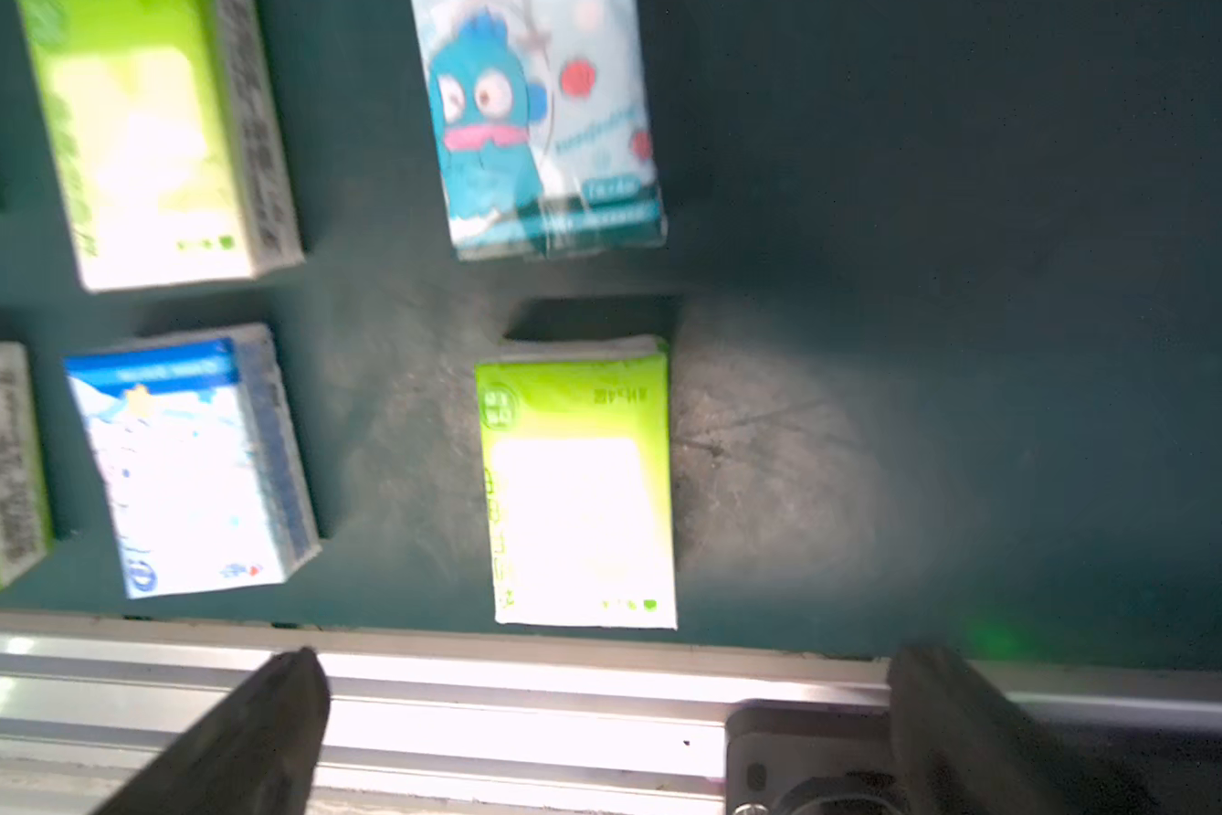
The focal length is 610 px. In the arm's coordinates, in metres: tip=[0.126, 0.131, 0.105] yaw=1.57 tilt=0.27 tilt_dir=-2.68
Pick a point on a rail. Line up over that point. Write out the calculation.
Rail: pixel (478, 708)
Spot straight below the gripper: (631, 490)
Offset right in the image ~ -0.054 m
Offset up in the image ~ -0.094 m
Image right, in the arm's axes = (cos(yaw), sin(yaw)) = (cos(1.57), sin(1.57)) = (0.001, 1.000)
Image up, in the arm's axes = (-sin(yaw), cos(yaw)) = (-1.000, 0.001)
Move = offset right * image right + offset up * image up = -0.054 * (0.001, 1.000) + (-0.094) * (-1.000, 0.001) = (0.094, -0.054) m
Goal = tip + move = (0.126, 0.131) + (0.094, -0.054) = (0.220, 0.077) m
Distance to move = sqrt(0.094**2 + (-0.054)**2) = 0.108 m
Already lined up (within 0.02 m)? 0.108 >= 0.02, so no
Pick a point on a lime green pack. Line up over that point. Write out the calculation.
Lime green pack: pixel (579, 490)
Spot straight below the gripper: (631, 490)
Offset right in the image ~ -0.014 m
Offset up in the image ~ -0.001 m
Image right, in the arm's axes = (cos(yaw), sin(yaw)) = (cos(1.57), sin(1.57)) = (0.001, 1.000)
Image up, in the arm's axes = (-sin(yaw), cos(yaw)) = (-1.000, 0.001)
Move = offset right * image right + offset up * image up = -0.014 * (0.001, 1.000) + (-0.001) * (-1.000, 0.001) = (0.001, -0.014) m
Goal = tip + move = (0.126, 0.131) + (0.001, -0.014) = (0.127, 0.117) m
Distance to move = sqrt(0.001**2 + (-0.014)**2) = 0.014 m
Already lined up (within 0.02 m)? 0.014 < 0.02, so yes
